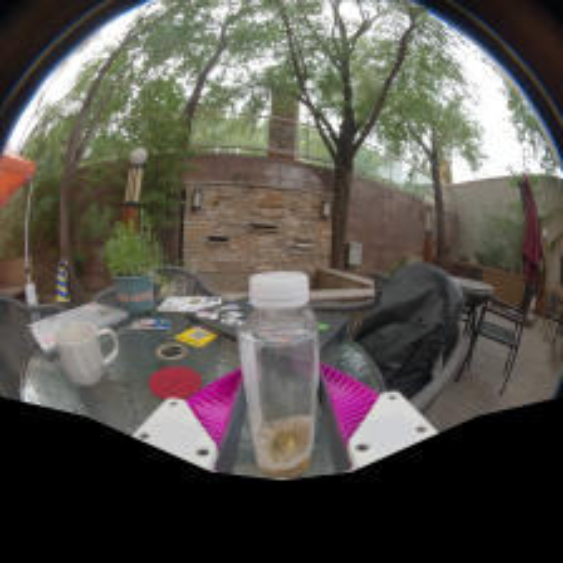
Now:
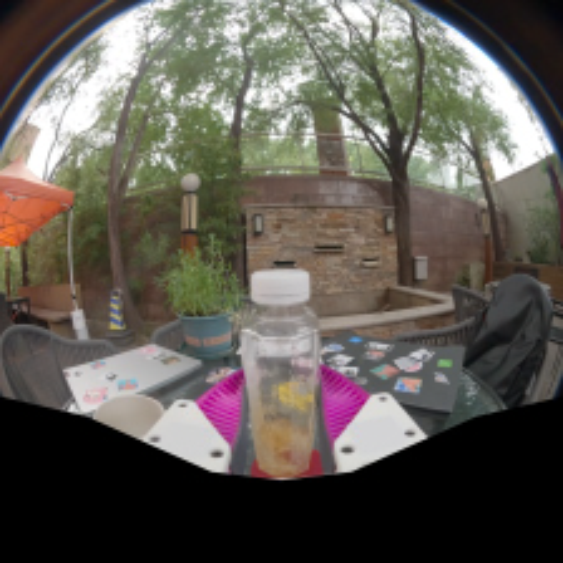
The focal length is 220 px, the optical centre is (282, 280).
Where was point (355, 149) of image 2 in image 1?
[306, 135]
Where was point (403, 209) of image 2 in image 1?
[342, 197]
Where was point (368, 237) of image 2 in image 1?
[303, 220]
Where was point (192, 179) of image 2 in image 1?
[140, 153]
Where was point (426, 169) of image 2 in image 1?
[377, 163]
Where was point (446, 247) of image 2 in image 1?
[383, 237]
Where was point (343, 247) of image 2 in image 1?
[277, 227]
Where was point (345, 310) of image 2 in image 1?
hidden
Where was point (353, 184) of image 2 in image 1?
[295, 168]
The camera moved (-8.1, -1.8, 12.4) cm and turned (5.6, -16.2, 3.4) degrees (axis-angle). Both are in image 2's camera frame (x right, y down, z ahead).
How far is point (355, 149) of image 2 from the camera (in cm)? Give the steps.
Same point in image 1: (306, 135)
Lens distortion: too large to triangulate
Depth by eye ≈ 314.2 cm
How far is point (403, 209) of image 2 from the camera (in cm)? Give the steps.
Same point in image 1: (342, 197)
Lens distortion: too large to triangulate
Depth by eye ≈ 310.7 cm
